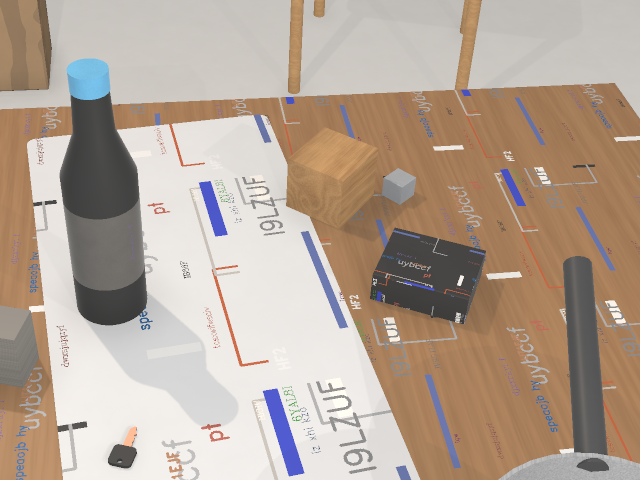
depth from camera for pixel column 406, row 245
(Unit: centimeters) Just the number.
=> 93.7
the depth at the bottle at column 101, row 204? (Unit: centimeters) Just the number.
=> 80.0
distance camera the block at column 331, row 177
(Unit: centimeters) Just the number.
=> 96.5
